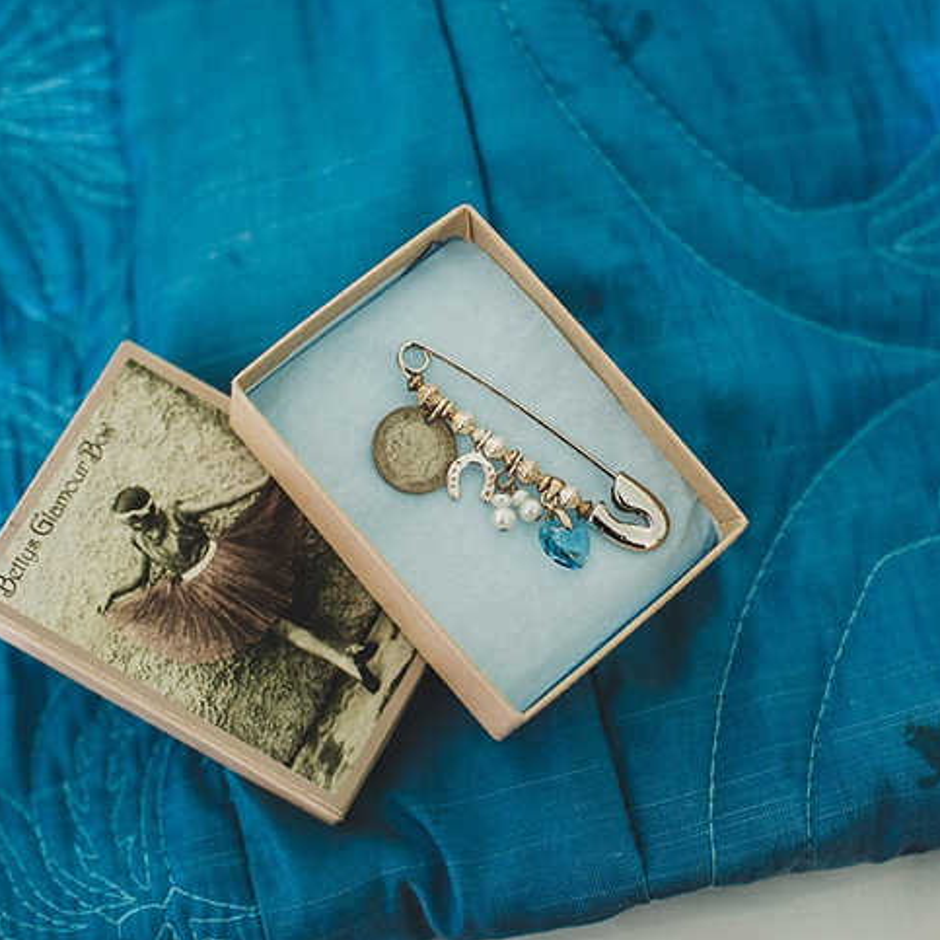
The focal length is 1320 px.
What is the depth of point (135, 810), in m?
0.275
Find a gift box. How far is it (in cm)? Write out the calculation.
Position in the image: (538, 421)
Opposite edges: (339, 296), (627, 635)
Size in pixels = √((627 − 339)² + (635 − 296)²) = 445 px
Real size ≈ 9.0 cm
Depth = focal length × real size / size in pixels = 1320 × 9.0 / 445 = 26.7 cm
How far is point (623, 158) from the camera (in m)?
0.306
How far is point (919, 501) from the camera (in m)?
0.290
